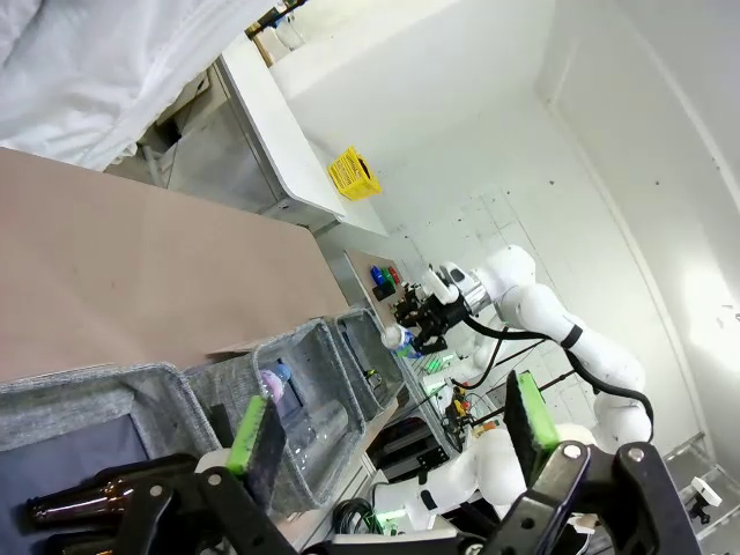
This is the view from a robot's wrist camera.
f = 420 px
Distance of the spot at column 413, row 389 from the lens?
Approximately 213.0 cm.

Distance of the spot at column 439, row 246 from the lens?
Approximately 380.2 cm.

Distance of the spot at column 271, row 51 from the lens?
Approximately 226.0 cm.

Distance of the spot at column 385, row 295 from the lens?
Approximately 245.4 cm.

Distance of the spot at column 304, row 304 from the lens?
Approximately 96.7 cm.

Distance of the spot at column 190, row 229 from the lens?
Approximately 68.3 cm.

